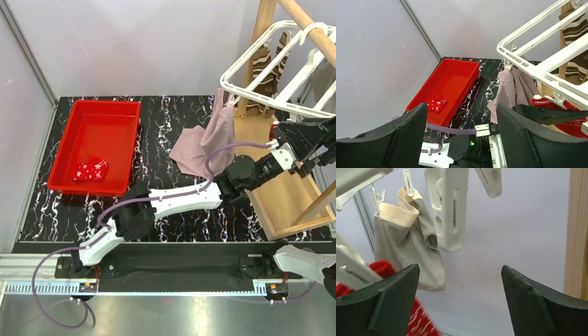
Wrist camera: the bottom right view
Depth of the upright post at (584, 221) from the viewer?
approximately 120 millimetres

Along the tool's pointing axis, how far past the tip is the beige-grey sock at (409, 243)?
approximately 157 millimetres

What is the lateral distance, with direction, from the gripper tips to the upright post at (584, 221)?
right 89 millimetres

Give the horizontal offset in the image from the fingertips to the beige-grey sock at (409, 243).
left 110 millimetres

